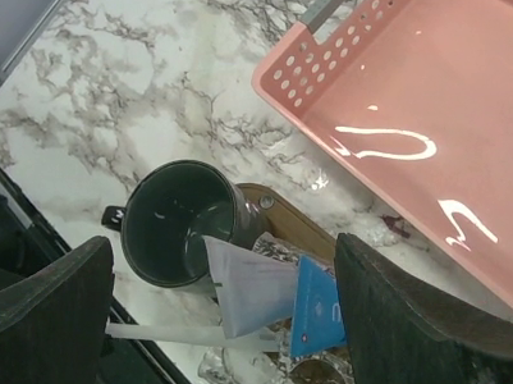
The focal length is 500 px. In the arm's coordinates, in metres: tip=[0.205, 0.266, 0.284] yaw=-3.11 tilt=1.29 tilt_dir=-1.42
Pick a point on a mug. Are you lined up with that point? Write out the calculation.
Mug: pixel (183, 202)
Where the gripper would land if lowered vertically: (317, 299)
Error right in the picture ≈ -0.131 m
Error up in the picture ≈ 0.102 m
Picture right, in the arm's axes = (cos(yaw), sin(yaw)) = (cos(-3.11), sin(-3.11)) = (-1.000, -0.032)
Picture up, in the arm's axes = (-sin(yaw), cos(yaw)) = (0.032, -1.000)
Move = error right × picture right + error up × picture up = -0.131 × (-1.000, -0.032) + 0.102 × (0.032, -1.000) = (0.134, -0.098) m
Target = tip + move = (0.205, 0.266) + (0.134, -0.098) = (0.339, 0.168) m
Length of the move = √(0.134² + (-0.098)²) = 0.166 m
Lined up (within 0.02 m)? 0.166 ≥ 0.02, so no
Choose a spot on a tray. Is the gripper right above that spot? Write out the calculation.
Tray: pixel (479, 91)
Where the gripper would land if lowered vertically: (317, 299)
Error right in the picture ≈ 0.103 m
Error up in the picture ≈ 0.180 m
Picture right, in the arm's axes = (cos(yaw), sin(yaw)) = (cos(-3.11), sin(-3.11)) = (-1.000, -0.032)
Picture up, in the arm's axes = (-sin(yaw), cos(yaw)) = (0.032, -1.000)
Move = error right × picture right + error up × picture up = 0.103 × (-1.000, -0.032) + 0.180 × (0.032, -1.000) = (-0.097, -0.183) m
Target = tip + move = (0.205, 0.266) + (-0.097, -0.183) = (0.108, 0.083) m
Length of the move = √((-0.097)² + (-0.183)²) = 0.207 m
Lined up (within 0.02 m)? 0.207 ≥ 0.02, so no
